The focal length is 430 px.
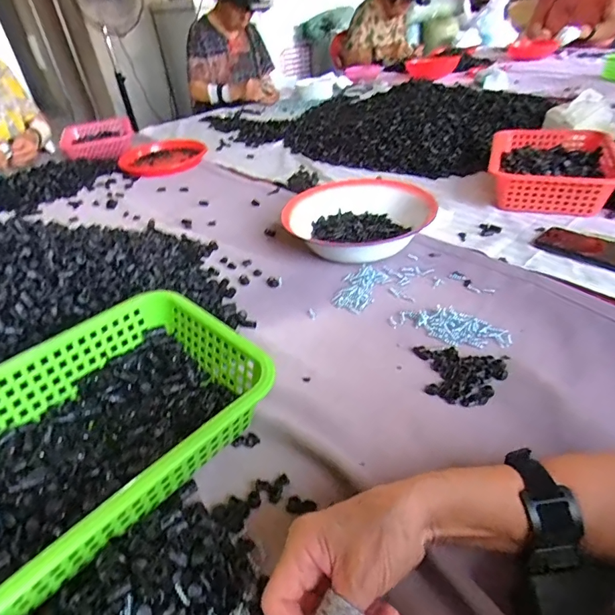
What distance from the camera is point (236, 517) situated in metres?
0.378

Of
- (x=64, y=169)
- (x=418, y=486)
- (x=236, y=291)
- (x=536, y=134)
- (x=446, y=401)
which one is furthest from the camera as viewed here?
(x=64, y=169)

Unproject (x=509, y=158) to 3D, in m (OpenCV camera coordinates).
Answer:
(0.474, -0.350, 1.005)

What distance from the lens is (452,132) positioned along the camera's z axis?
1.195 m

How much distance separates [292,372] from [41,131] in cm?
168.6

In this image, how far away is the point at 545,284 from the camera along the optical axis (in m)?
0.647

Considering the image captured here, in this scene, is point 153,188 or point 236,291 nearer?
point 236,291

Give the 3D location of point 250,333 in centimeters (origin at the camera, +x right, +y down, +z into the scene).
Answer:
(-7.7, 3.6, 58.5)

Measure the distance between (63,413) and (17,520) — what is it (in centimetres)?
12.2

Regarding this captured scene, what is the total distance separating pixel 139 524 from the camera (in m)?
0.360

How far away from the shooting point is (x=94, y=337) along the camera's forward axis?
47.3 cm

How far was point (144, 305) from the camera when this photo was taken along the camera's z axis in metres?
0.505

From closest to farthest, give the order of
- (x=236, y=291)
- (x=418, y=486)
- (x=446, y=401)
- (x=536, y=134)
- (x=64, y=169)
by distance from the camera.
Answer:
(x=418, y=486) → (x=446, y=401) → (x=236, y=291) → (x=536, y=134) → (x=64, y=169)

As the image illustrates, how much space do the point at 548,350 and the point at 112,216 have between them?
0.957 meters

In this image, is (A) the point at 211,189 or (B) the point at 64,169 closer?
(A) the point at 211,189

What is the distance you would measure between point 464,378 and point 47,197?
1.210 meters

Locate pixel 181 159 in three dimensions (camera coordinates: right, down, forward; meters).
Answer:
(-0.421, -0.495, 1.427)

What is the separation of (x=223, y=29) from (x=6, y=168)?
1382 mm

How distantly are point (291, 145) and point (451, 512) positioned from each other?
135.2cm

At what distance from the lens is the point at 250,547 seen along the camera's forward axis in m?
0.358

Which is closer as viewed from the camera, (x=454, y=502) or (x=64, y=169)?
(x=454, y=502)

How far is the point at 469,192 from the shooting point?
3.296 ft

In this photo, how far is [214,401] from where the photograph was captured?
446 mm
